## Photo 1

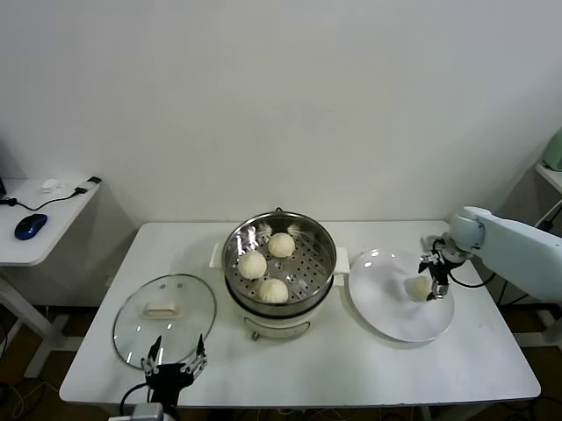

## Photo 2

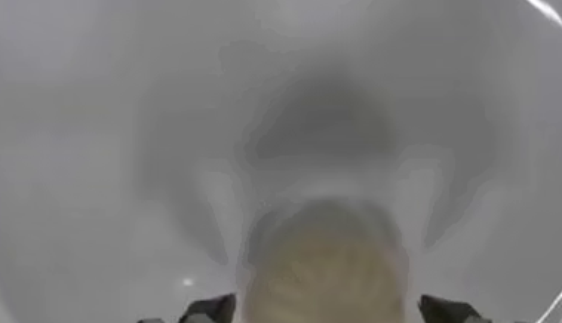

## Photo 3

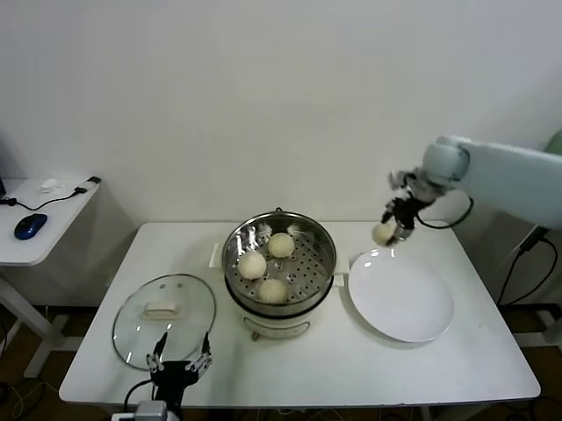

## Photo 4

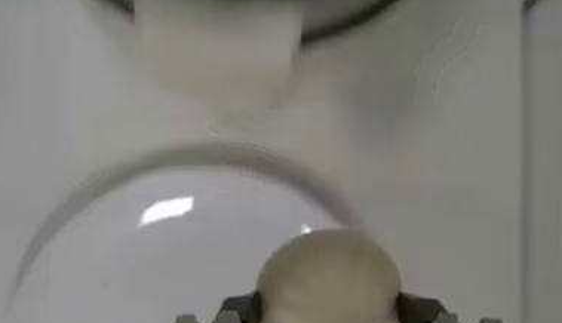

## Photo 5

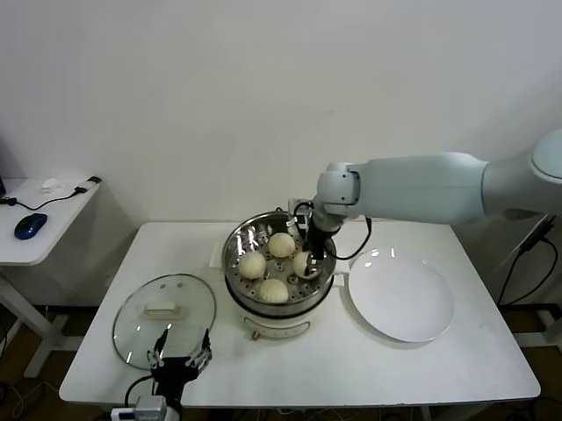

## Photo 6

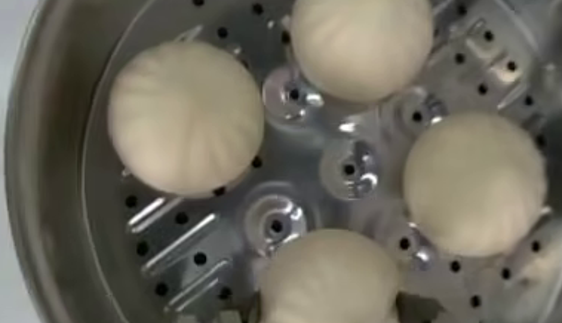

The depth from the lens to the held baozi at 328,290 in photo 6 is 218 mm.
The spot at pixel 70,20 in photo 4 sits 438 mm from the camera.
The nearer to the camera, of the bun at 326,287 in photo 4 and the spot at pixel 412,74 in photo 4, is the bun at 326,287 in photo 4.
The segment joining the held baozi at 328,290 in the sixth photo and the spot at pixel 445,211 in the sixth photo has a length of 71 mm.
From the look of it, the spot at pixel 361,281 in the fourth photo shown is 222 mm from the camera.
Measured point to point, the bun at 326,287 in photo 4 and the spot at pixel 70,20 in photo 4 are 348 mm apart.
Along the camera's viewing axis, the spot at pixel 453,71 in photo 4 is 483 mm out.
